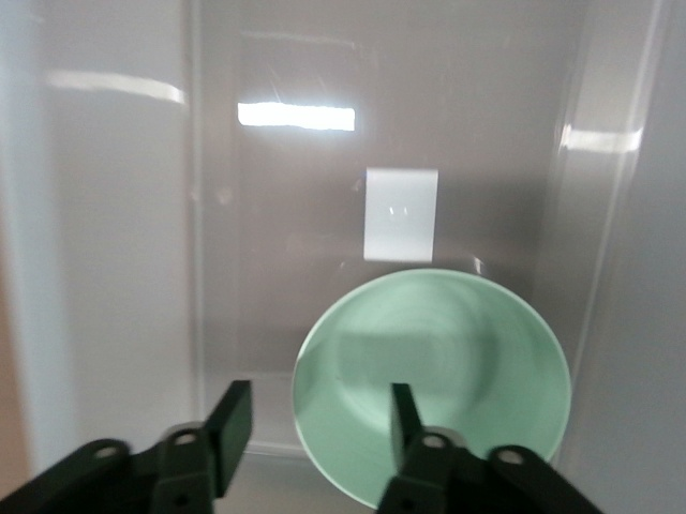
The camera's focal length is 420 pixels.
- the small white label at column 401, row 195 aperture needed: 3.5 centimetres
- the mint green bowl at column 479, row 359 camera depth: 22.2 centimetres
